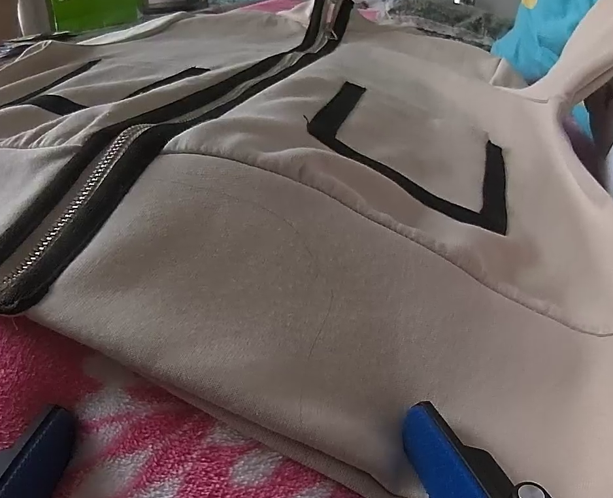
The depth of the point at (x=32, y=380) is 10.3 centimetres.
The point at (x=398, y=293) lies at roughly 14.9 centimetres from the camera.
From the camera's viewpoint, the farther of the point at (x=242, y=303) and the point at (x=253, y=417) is the point at (x=242, y=303).
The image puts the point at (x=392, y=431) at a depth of 11.5 centimetres.
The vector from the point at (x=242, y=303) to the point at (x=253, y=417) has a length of 3.8 centimetres.
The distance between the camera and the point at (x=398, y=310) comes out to 14.4 centimetres.
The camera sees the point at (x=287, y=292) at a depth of 13.8 centimetres.
